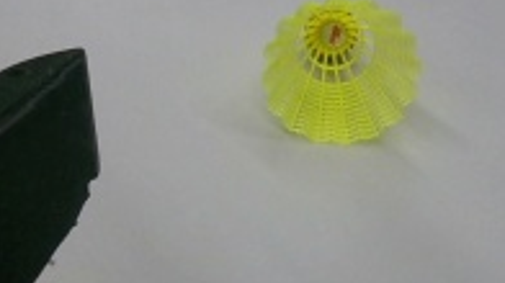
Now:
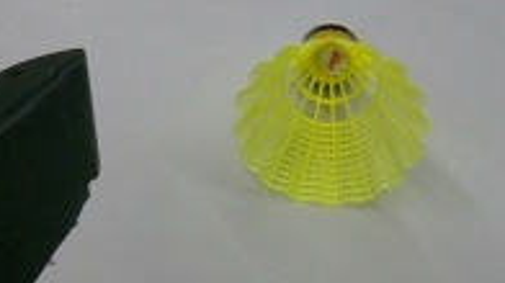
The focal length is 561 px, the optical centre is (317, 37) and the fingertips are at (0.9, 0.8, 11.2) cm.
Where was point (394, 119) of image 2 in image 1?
[391, 70]
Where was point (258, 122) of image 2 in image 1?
[278, 78]
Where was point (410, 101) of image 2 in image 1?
[405, 52]
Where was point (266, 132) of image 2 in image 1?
[285, 88]
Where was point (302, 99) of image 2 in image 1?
[311, 65]
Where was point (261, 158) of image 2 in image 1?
[283, 108]
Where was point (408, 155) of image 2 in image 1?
[405, 96]
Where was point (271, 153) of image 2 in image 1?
[291, 104]
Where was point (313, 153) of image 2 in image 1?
[324, 106]
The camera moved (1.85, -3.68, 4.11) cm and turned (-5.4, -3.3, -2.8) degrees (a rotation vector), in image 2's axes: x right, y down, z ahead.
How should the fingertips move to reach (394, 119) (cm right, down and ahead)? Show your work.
Match in image 1: (391, 70)
Lens distortion: small
Corrected for the turn = (391, 70) rotated by (5.4, 3.3, 2.8) degrees = (424, 22)
Parallax in y = 22 - 119 = -97 px
Pixels from centre = 22 - 37 = -15 px
Depth = (focal length × move down - pixels from centre × move ahead) / parallax = (561 × (-3.68) - (-15) × 4.11) / (-97) = (-2064.48 - (-61.65)) / (-97) = -2002.83 / (-97) = 20.6 cm
Right of the camera = (x - centre x) × depth / focal length = (394 - 317) × 20.6 / 561 = 2.8 cm
Down from the camera = (y - centre y) × depth / focal length = (119 - 37) × 20.6 / 561 = 3.0 cm
Offset = (right, down, depth) - fingertips = (2.8, 3.0, 20.6) - (0.9, 0.8, 11.2) = (1.9, 2.2, 9.4) cm
Between the fingers? no
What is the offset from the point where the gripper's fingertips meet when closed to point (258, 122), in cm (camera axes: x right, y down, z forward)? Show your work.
Match in image 1: (278, 78)
Lens distortion: small
Corrected for the turn = (278, 78) rotated by (5.4, 3.3, 2.8) degrees = (310, 24)
Parallax in y = 24 - 122 = -98 px
Pixels from centre = 24 - 37 = -13 px
Depth = (focal length × move down - pixels from centre × move ahead) / parallax = (561 × (-3.68) - (-13) × 4.11) / (-98) = (-2064.48 - (-53.43)) / (-98) = -2011.05 / (-98) = 20.5 cm
Right of the camera = (x - centre x) × depth / focal length = (258 - 317) × 20.5 / 561 = -2.2 cm
Down from the camera = (y - centre y) × depth / focal length = (122 - 37) × 20.5 / 561 = 3.1 cm
Offset = (right, down, depth) - fingertips = (-2.2, 3.1, 20.5) - (0.9, 0.8, 11.2) = (-3.1, 2.3, 9.3) cm
Between the fingers? no
